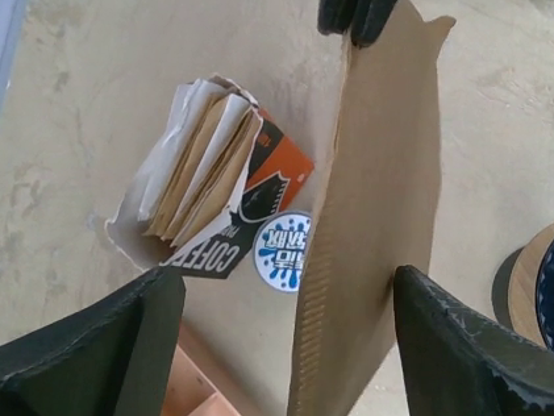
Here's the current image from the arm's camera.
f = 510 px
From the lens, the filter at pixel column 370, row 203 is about 4.7 inches away.
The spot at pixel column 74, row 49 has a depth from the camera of 22.3 inches.
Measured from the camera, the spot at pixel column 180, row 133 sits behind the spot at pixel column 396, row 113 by 9.2 inches.
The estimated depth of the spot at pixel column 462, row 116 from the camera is 17.2 inches.
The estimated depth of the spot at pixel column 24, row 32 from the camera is 23.2 inches.
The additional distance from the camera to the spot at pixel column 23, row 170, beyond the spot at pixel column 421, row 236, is 15.5 inches.
